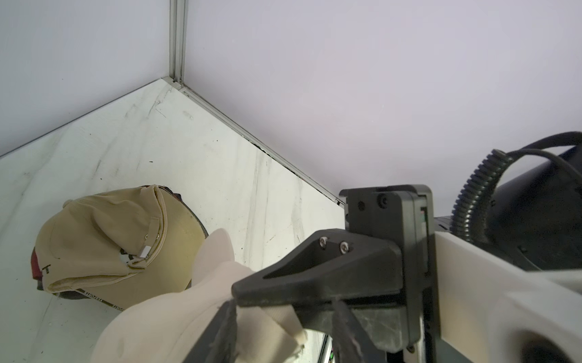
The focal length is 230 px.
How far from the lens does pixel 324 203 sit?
700 millimetres

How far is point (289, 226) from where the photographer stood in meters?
0.604

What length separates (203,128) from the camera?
65.2cm

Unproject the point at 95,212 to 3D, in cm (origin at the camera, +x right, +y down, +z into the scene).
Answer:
(-32.6, 4.9, 37.5)

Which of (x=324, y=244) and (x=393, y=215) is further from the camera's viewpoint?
(x=324, y=244)

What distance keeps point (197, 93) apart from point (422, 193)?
801 mm

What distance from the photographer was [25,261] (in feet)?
1.175

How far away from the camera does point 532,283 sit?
0.245 ft

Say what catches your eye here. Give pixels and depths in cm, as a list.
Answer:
- tan cap (107, 238): 38.1 cm

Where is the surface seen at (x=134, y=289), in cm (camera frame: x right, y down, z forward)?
(-23.4, 15.2, 33.6)

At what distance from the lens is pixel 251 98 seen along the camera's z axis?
27.46 inches

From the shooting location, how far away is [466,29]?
427 mm

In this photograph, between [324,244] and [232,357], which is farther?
[324,244]

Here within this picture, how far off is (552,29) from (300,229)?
586 millimetres

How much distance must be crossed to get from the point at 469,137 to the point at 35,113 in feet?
3.020

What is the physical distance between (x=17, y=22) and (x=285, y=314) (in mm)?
575

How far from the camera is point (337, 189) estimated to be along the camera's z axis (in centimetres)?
77.8

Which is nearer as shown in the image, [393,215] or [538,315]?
[538,315]
